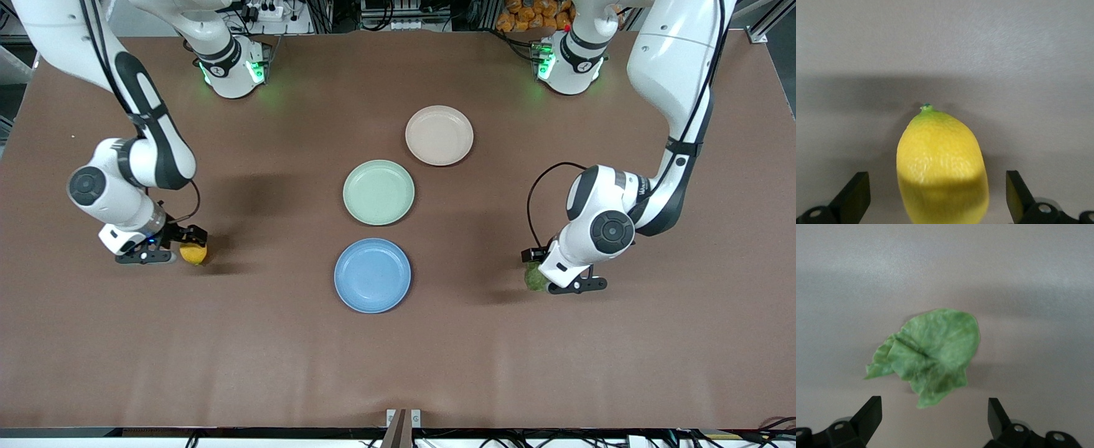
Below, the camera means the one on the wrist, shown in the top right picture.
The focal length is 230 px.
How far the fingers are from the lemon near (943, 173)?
Estimated at 1.3 inches.
